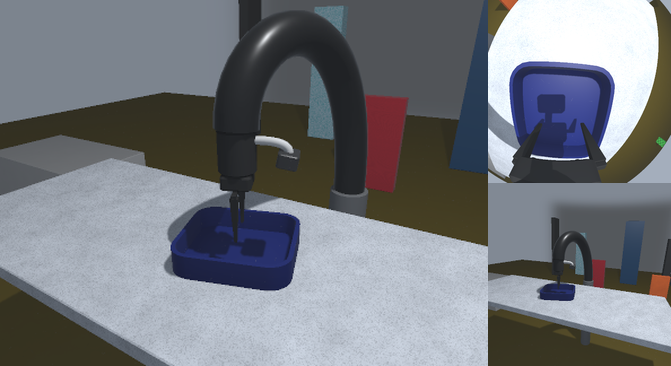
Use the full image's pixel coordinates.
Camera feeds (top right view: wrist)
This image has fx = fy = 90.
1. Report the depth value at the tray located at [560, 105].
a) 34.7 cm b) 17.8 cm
b
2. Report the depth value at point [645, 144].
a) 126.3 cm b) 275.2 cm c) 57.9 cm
a
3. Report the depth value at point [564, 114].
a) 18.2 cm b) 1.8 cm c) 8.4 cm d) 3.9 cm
a
